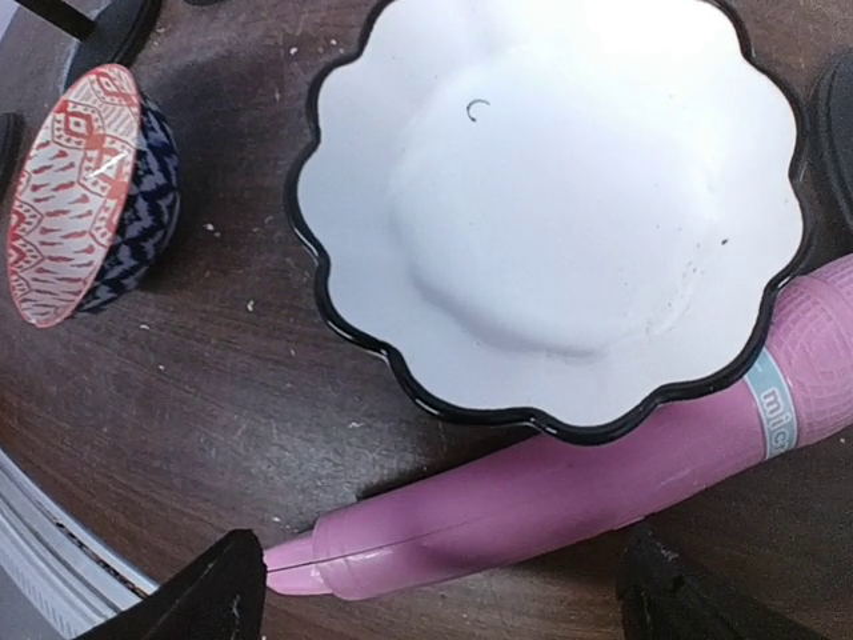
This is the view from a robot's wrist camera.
Operator: is it lined up with the pink microphone near column 560, row 500 within 10 millimeters or not
Return a boolean.
Robot: false
Operator: Robot, is the white scalloped bowl near column 320, row 200 under 65 millimeters from your finger tips? Return a boolean.
Robot: false
Operator: What distance separates the pink microphone near column 560, row 500 from the camera? In mm, please. A rough figure will do. Reply in plain English.
Robot: That's 101 millimeters.
Operator: the red patterned dish near column 80, row 200 less than 490 millimeters from the end effector fingertips
Return a boolean.
Robot: true
